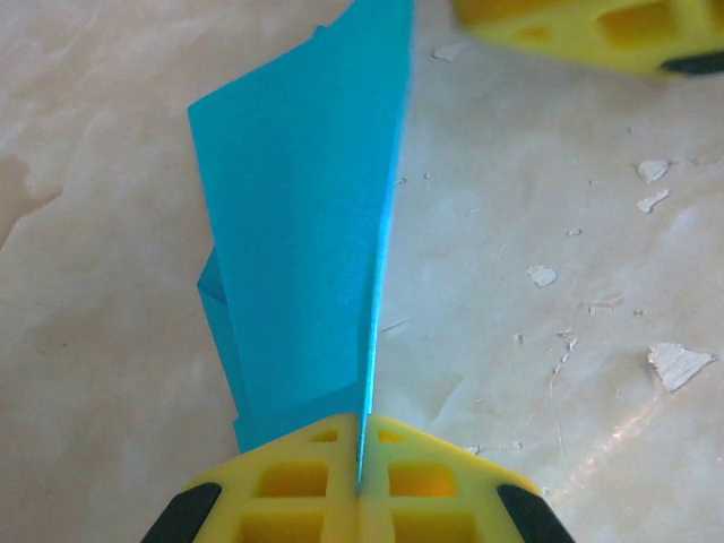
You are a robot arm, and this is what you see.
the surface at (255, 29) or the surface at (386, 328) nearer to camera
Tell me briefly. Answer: The surface at (386, 328), it seems.
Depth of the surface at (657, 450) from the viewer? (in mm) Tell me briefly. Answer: It's roughly 119 mm from the lens.
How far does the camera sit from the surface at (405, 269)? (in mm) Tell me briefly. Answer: It's 133 mm away.
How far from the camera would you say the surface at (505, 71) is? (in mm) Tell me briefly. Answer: It's about 142 mm away.
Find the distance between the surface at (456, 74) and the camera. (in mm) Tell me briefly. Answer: It's roughly 143 mm from the lens.
